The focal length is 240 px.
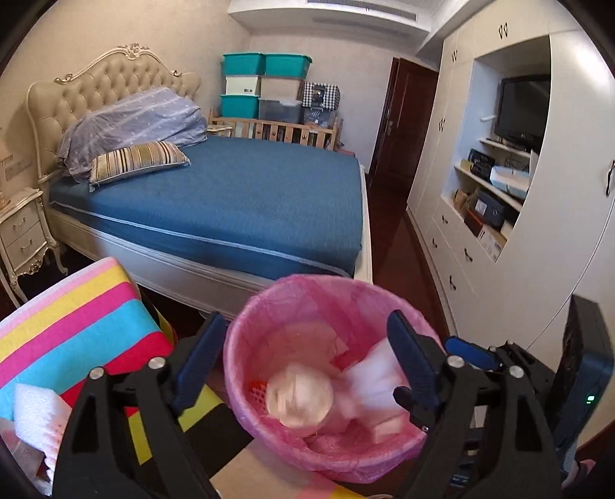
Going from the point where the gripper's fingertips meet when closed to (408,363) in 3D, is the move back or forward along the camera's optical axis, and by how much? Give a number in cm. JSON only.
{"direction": "back", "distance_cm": 4.3}

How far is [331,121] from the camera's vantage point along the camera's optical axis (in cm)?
256.1

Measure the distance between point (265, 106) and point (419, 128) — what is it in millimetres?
2144

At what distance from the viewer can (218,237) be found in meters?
0.681

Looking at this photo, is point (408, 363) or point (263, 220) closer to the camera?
point (408, 363)

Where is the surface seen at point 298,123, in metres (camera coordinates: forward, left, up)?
(2.613, 0.101, 1.605)

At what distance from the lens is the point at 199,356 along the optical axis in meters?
0.084

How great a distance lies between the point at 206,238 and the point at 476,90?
6.609 feet

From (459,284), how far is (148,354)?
55.50 inches

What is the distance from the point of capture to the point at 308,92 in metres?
2.357

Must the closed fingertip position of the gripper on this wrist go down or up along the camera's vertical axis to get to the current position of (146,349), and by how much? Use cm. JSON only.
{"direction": "down", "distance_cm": 6.4}

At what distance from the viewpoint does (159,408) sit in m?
0.051

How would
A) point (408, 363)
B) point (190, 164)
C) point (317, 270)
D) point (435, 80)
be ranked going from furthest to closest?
point (435, 80), point (190, 164), point (317, 270), point (408, 363)

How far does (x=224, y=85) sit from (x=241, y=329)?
11.491ft

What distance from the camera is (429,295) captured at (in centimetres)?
145.5

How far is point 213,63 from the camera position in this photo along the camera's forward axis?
7.073ft

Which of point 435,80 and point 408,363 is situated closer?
point 408,363

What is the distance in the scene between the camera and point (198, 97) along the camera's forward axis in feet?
7.207

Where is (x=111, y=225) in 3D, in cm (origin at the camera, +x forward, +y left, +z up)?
(74.8, 83.1, 11.6)

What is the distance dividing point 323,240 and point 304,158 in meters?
1.002

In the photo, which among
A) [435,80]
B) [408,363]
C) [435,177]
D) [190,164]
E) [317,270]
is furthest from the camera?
[435,80]

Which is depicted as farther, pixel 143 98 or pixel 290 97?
pixel 290 97

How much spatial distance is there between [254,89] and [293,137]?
86.6 cm

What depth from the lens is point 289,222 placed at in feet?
2.363

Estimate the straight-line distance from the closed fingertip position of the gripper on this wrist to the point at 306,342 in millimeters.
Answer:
210

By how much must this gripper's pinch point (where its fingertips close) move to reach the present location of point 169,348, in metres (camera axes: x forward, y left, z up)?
(0.069, 0.141, -0.063)

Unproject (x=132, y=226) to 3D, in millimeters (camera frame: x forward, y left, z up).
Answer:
(723, 668, 103)
